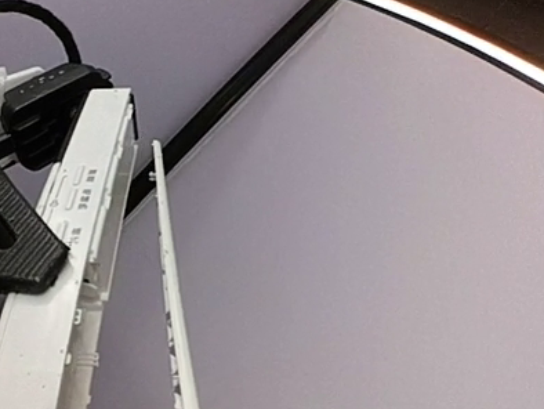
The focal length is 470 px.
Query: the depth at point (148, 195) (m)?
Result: It's roughly 0.882 m from the lens.
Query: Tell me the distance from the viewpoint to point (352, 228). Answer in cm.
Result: That's 68.7 cm.
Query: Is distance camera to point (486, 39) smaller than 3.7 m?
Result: yes
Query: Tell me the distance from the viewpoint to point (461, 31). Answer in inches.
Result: It's about 88.7 in away.
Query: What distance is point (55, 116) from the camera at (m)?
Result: Close to 0.188 m.
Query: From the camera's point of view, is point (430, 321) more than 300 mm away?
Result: yes
